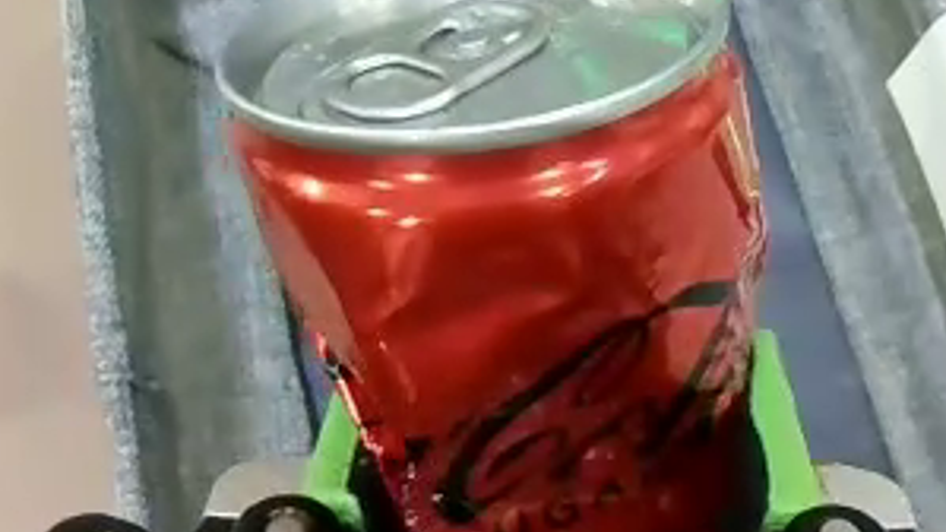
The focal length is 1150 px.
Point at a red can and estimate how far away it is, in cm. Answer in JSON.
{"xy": [498, 150], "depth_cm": 10.3}
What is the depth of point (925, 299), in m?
0.316
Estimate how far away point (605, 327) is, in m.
0.114
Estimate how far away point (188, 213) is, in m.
0.336
